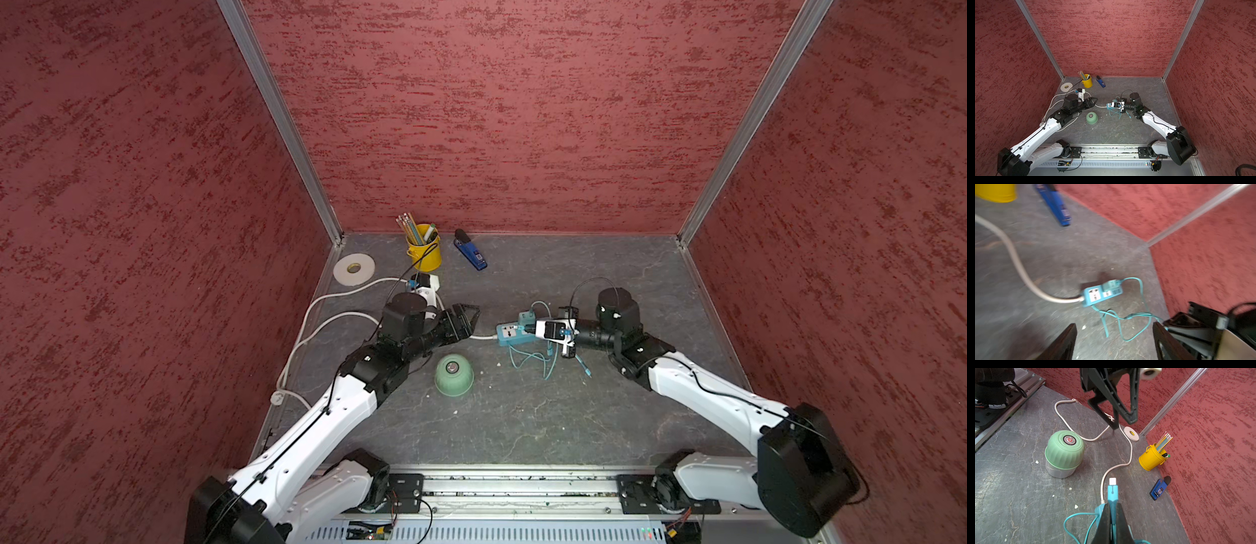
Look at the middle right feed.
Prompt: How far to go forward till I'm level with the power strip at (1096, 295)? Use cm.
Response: The power strip at (1096, 295): 18.4 centimetres.

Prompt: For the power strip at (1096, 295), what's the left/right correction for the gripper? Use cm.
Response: 5.5 centimetres left to line up with the power strip at (1096, 295).

